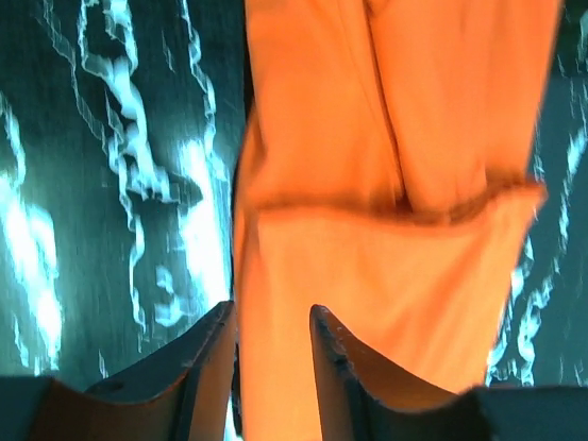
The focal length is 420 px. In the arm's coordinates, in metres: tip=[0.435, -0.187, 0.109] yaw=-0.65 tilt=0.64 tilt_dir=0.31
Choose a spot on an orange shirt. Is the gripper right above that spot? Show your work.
Orange shirt: at (388, 202)
Spot straight below the gripper: (208, 238)
Gap right in the image: about 0.108 m
Gap up in the image: about 0.016 m
Image right, in the arm's axes = (cos(yaw), sin(yaw)) = (cos(-0.65), sin(-0.65)) = (0.796, -0.605)
Image up, in the arm's axes = (-sin(yaw), cos(yaw)) = (0.605, 0.796)
Move = gap right * image right + gap up * image up = 0.108 * (0.796, -0.605) + 0.016 * (0.605, 0.796) = (0.096, -0.053) m
Goal = tip + move = (0.435, -0.187) + (0.096, -0.053) = (0.531, -0.240) m
Length of the move = sqrt(0.096^2 + (-0.053)^2) = 0.110 m
Lined up (within 0.02 m)? 0.110 >= 0.02, so no
